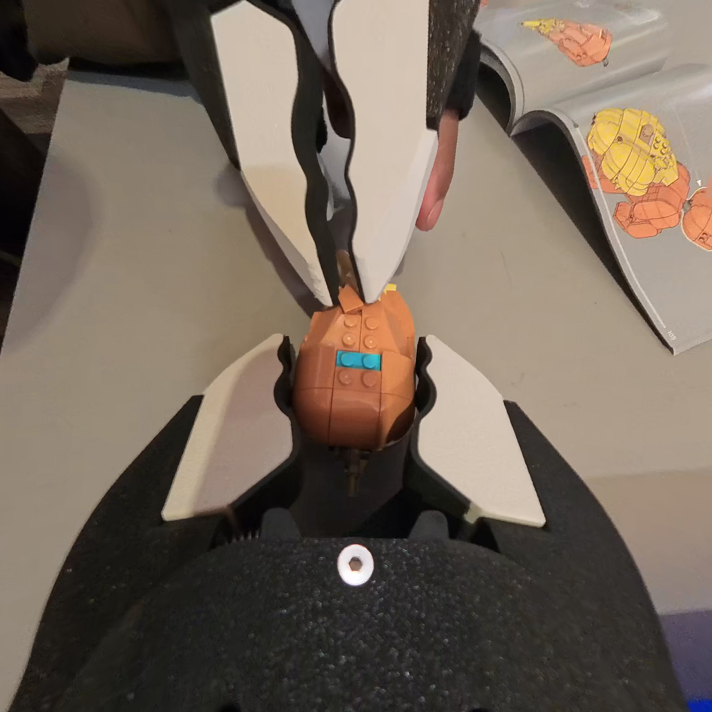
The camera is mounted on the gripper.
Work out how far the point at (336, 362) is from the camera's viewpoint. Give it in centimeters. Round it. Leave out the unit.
11
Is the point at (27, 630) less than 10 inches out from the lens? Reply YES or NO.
YES.
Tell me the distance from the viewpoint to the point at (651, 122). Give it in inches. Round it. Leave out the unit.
7
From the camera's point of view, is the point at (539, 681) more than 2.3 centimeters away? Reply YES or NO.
YES.
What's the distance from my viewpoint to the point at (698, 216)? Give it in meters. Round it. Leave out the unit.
0.18
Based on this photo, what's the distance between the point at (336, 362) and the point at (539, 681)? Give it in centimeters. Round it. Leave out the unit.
8
